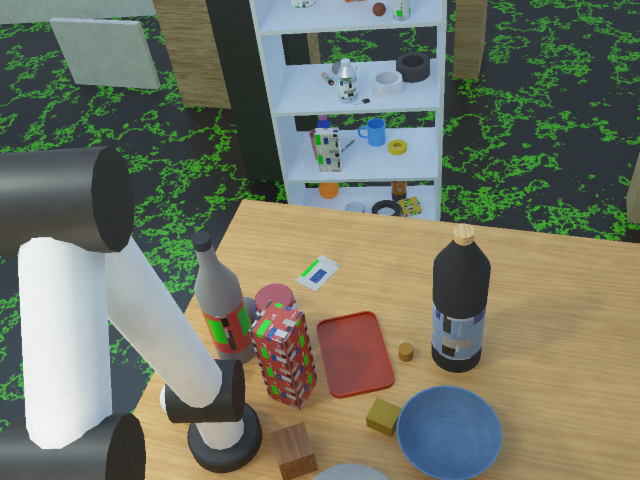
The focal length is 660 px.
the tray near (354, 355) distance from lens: 47.8 inches
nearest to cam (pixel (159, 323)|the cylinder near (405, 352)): pixel (159, 323)
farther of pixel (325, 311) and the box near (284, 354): pixel (325, 311)
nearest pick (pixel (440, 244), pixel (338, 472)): pixel (338, 472)
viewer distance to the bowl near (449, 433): 42.8 inches
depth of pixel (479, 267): 39.4 inches
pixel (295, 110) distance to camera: 86.5 inches
